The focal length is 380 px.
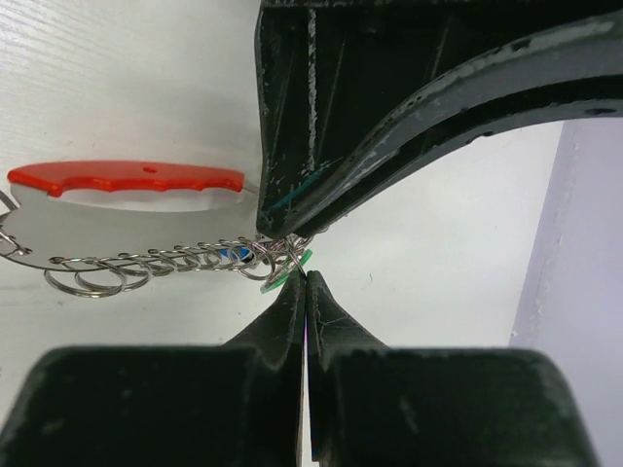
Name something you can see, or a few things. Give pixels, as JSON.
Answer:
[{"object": "keyring", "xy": [147, 261]}]

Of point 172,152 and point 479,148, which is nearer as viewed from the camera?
point 172,152

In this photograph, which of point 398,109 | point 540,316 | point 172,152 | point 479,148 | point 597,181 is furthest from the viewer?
point 540,316

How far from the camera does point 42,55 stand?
16.7 centimetres

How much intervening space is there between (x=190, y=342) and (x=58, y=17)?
0.185 metres

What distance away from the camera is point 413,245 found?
0.382 metres

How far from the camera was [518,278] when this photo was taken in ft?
1.914

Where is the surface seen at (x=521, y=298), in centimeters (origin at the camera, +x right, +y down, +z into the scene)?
(33.7, 10.2, 60.7)

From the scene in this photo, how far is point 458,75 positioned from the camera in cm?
8.2

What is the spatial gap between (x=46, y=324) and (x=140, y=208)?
0.242ft

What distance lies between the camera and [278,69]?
0.127 m

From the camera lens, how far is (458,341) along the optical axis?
1.611 feet

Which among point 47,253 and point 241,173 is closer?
point 47,253

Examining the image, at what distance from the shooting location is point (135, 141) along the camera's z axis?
0.652ft

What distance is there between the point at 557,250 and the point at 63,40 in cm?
66.7

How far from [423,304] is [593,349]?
1.087ft

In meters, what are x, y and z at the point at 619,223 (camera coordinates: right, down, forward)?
(0.443, -0.017, 0.541)

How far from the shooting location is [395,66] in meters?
0.102
